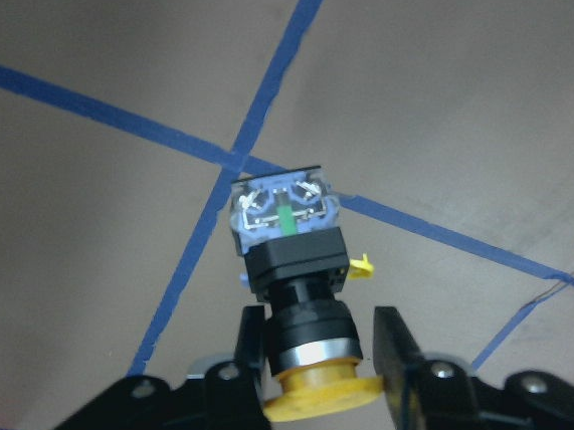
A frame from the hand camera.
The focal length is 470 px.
Operator: Tell me the distance from the viewpoint to the surface at <19, 320>.
Robot: 10.2 inches.
Operator: Which is farther away in this picture, the surface at <213, 336> or the surface at <30, 112>?
Robot: The surface at <213, 336>.
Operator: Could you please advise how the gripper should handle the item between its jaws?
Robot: Hold it gently but firmly around its sides, keeping clear of the small protruding tab.
Operator: please estimate depth for the point at <295, 281>
Robot: 5.9 inches.
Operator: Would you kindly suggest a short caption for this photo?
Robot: Gripper view above a taped surface
Operator: Checking: how far is the surface at <36, 309> from my camera right now?
Robot: 10.2 inches.
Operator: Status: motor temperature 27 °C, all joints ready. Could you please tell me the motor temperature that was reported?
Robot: 27 °C
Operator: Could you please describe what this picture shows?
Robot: A dark gripper is seen from above near a black object with a yellow-orange top and a clear end, over a grey-brown surface marked with crossing blue lines.
